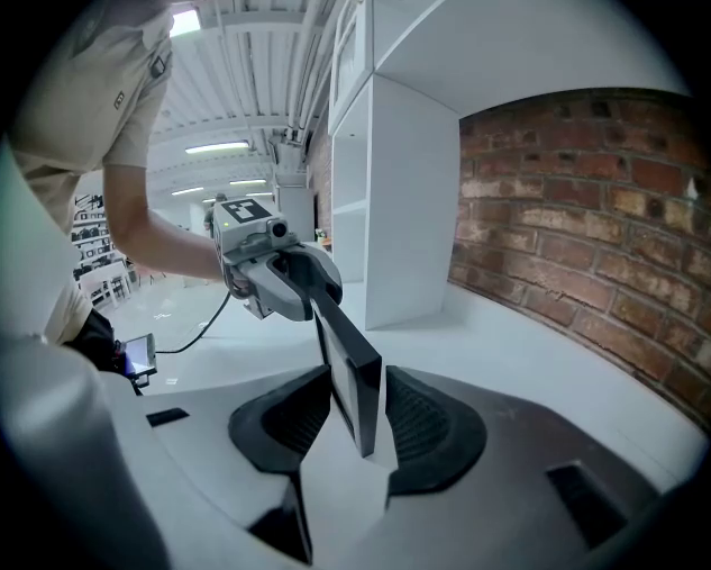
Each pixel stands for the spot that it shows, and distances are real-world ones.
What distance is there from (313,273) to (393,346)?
217 mm

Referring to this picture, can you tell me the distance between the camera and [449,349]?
0.300 m

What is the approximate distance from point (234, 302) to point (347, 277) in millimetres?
399

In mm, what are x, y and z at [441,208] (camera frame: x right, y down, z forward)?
(189, -168, 330)

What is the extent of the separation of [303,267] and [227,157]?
211.32 inches

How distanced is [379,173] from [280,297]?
0.257 metres

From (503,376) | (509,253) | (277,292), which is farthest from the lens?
(509,253)

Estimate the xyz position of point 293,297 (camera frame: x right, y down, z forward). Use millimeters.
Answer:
(-53, 11, 141)

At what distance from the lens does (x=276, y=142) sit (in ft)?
8.875

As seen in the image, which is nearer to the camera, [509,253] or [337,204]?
[509,253]

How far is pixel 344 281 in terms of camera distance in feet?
2.002

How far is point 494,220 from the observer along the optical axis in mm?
336

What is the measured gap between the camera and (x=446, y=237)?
360 millimetres

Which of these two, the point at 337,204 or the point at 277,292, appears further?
the point at 337,204

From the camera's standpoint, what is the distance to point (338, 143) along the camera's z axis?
44.2cm

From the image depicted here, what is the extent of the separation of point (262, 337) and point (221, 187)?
5.840m

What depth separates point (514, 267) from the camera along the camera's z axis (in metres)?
0.306

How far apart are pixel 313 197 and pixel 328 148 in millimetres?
873

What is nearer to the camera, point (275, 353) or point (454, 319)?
point (275, 353)

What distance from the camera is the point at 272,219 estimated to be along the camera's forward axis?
202 millimetres

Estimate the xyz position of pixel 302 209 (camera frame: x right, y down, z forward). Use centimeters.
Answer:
(-78.9, -112.4, 235.7)

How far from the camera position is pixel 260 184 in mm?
4199

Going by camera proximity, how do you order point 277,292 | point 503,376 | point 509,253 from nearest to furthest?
point 277,292 < point 503,376 < point 509,253
